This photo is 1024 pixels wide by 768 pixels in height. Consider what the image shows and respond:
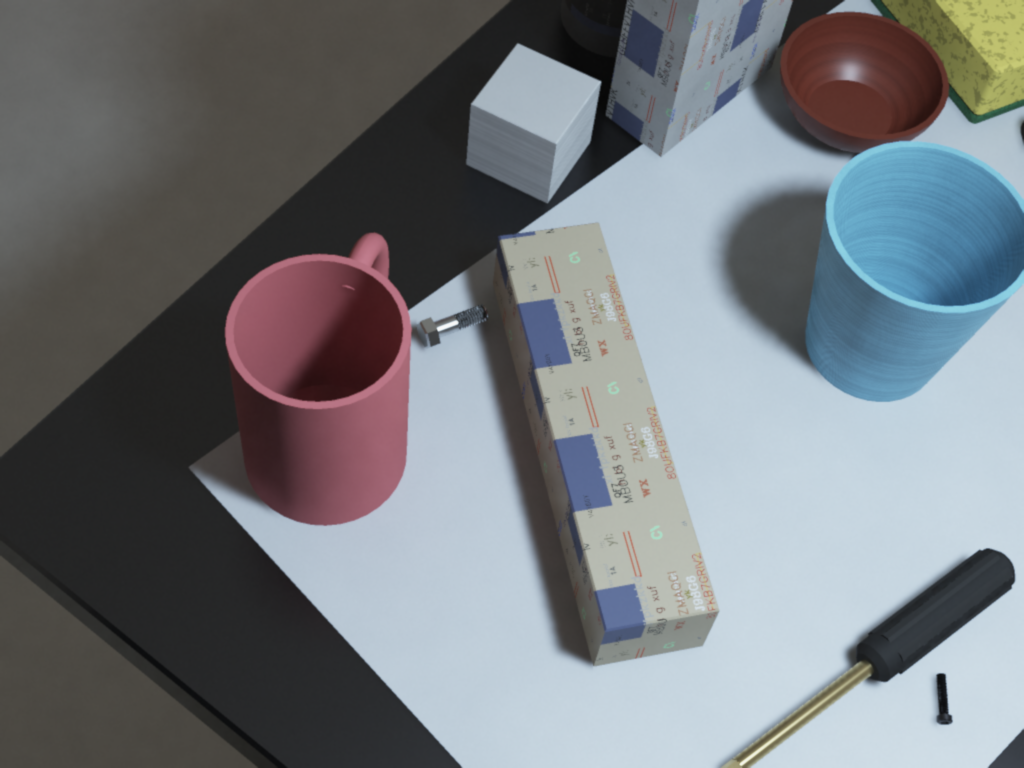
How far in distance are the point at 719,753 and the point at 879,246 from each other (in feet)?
0.80

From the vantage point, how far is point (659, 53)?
2.343 feet

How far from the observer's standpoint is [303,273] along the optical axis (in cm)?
60.5

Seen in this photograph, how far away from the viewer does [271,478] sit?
62.4 cm

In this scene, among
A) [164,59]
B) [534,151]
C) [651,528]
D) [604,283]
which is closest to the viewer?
[651,528]

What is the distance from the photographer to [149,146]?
1.73m

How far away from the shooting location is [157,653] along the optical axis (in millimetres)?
614

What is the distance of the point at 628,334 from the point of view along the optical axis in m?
0.66

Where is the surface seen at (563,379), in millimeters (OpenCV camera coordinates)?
(21, -2, 648)

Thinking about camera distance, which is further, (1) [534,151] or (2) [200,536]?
(1) [534,151]

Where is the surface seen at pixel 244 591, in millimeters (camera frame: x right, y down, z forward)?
(-108, 84, 631)

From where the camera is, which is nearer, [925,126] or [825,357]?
[825,357]

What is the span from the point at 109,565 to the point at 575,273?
0.23 meters

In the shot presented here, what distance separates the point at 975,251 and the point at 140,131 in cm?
125.0

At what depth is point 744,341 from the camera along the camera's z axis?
71.1 centimetres

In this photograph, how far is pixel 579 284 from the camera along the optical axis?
2.210 ft

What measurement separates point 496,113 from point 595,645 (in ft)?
0.82
